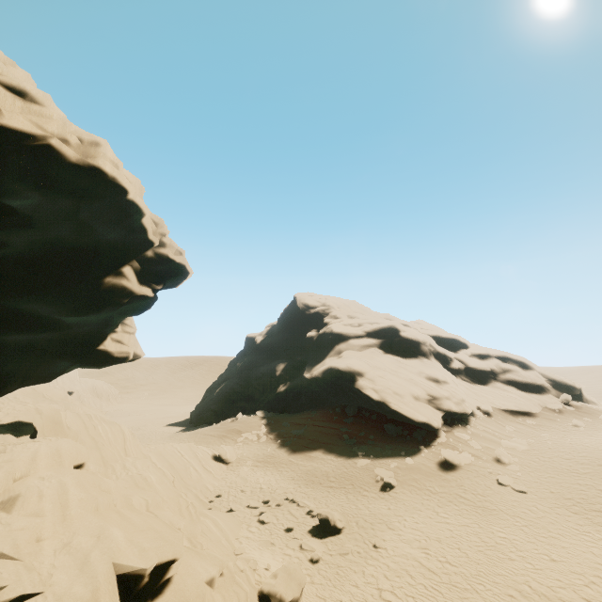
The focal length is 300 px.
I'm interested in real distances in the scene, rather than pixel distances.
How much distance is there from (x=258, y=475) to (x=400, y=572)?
13369mm

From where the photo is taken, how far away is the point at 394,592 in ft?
37.6

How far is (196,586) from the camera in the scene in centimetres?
655

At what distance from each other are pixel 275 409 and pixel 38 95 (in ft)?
126

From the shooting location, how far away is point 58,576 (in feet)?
16.0

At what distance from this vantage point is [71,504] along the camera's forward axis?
6578 millimetres

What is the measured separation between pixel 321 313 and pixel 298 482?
30476 mm

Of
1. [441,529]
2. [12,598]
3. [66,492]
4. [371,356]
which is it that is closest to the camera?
[12,598]

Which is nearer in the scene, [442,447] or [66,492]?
[66,492]

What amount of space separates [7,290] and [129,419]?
56965 millimetres

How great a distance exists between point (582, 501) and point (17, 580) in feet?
84.4

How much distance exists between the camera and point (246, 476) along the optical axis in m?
23.4

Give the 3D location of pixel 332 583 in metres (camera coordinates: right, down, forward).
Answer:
(1.25, 11.25, 11.98)

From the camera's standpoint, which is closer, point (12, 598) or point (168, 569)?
point (12, 598)

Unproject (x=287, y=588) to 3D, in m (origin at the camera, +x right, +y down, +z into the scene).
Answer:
(-0.48, 10.09, 10.57)

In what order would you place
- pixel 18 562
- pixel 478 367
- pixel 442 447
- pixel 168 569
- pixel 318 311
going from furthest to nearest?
pixel 318 311 → pixel 478 367 → pixel 442 447 → pixel 168 569 → pixel 18 562

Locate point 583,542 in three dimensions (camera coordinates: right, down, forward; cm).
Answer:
(1351, 1153, 1438)

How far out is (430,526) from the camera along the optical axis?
52.1 ft

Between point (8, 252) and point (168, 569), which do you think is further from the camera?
point (8, 252)

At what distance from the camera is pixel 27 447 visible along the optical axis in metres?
8.48

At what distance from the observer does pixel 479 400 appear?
108 feet

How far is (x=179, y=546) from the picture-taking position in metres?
6.18

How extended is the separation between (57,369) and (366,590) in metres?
15.2
